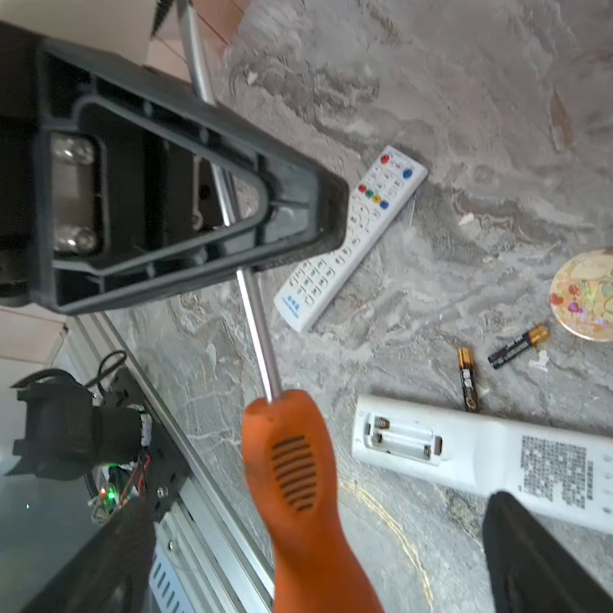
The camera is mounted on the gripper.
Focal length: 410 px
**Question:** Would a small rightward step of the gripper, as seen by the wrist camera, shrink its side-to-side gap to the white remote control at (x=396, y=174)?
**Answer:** yes

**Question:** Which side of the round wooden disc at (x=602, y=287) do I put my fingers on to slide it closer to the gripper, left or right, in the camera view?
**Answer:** right

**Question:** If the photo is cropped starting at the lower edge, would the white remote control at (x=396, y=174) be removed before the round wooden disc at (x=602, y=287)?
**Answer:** no

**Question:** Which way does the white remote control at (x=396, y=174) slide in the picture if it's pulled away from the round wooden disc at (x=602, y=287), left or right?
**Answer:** left

